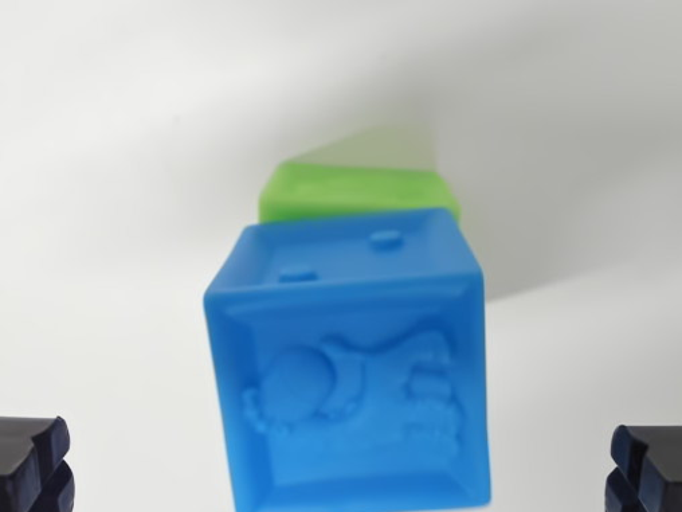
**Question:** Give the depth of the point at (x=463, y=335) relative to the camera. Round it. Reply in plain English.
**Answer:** The distance from the camera to the point at (x=463, y=335) is 13 cm.

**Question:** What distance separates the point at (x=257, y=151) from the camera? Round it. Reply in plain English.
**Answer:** Judging by eye, the point at (x=257, y=151) is 23 cm from the camera.

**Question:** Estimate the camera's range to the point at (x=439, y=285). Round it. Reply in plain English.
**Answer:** The depth of the point at (x=439, y=285) is 13 cm.

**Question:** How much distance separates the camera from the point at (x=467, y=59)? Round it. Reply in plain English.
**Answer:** The camera depth at the point at (x=467, y=59) is 22 cm.

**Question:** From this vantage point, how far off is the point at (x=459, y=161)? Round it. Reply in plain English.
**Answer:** The z-distance from the camera to the point at (x=459, y=161) is 23 cm.

